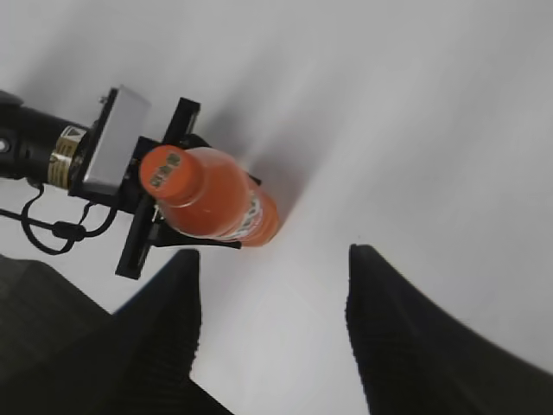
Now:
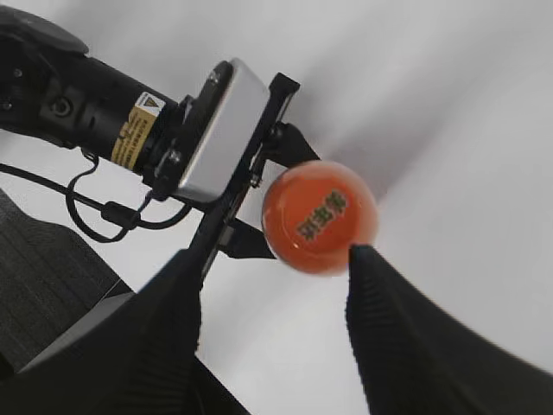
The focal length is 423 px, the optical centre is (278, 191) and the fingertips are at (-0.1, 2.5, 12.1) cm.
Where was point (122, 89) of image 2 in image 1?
[48, 125]
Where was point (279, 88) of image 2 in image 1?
[183, 108]
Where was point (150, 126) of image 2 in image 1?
[74, 150]
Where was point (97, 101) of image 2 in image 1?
[28, 137]
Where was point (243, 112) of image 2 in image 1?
[129, 121]
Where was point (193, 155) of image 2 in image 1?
[92, 156]
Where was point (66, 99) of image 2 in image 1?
[5, 139]
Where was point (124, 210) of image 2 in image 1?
[69, 226]
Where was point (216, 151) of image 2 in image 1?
[109, 151]
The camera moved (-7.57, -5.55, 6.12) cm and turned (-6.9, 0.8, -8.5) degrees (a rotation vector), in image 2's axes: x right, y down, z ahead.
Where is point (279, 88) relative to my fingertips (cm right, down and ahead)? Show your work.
Same point in image 1: (183, 108)
Lens distortion: small
With the camera's turn undone = (183, 108) rotated by (6.9, -0.8, 8.5) degrees = (191, 39)
Disparity in x = 191 − 279 = -88 px
Pixels from centre = 191 − 278 = -87 px
Depth = (focal length × move right − pixels from centre × move ahead) ÷ disparity = (423 × (-7.57) − (-87) × 6.12) ÷ (-88) = (-3202.11 − (-532.44)) ÷ (-88) = -2669.67 ÷ (-88) = 30.3 cm
Right of the camera = (x − centre x) × depth ÷ focal length = (279 − 278) × 30.3 ÷ 423 = 0.1 cm
Down from the camera = (y − centre y) × depth ÷ focal length = (88 − 191) × 30.3 ÷ 423 = -7.4 cm
Offset = (right, down, depth) − fingertips = (0.1, -7.4, 30.3) − (-0.1, 2.5, 12.1) = (0.2, -9.9, 18.2) cm
Would the fingertips close on that exact spot? no
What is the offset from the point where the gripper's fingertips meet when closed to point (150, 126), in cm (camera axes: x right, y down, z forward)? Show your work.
Same point in image 1: (74, 150)
Lens distortion: small
With the camera's turn undone = (74, 150) rotated by (6.9, -0.8, 8.5) degrees = (74, 66)
Disparity in x = 74 − 150 = -76 px
Pixels from centre = 74 − 278 = -204 px
Depth = (focal length × move right − pixels from centre × move ahead) ÷ disparity = (423 × (-7.57) − (-204) × 6.12) ÷ (-76) = (-3202.11 − (-1248.48)) ÷ (-76) = -1953.63 ÷ (-76) = 25.7 cm
Right of the camera = (x − centre x) × depth ÷ focal length = (150 − 278) × 25.7 ÷ 423 = -7.8 cm
Down from the camera = (y − centre y) × depth ÷ focal length = (126 − 191) × 25.7 ÷ 423 = -3.9 cm
Offset = (right, down, depth) − fingertips = (-7.8, -3.9, 25.7) − (-0.1, 2.5, 12.1) = (-7.7, -6.4, 13.6) cm
Would the fingertips close on that exact spot? no
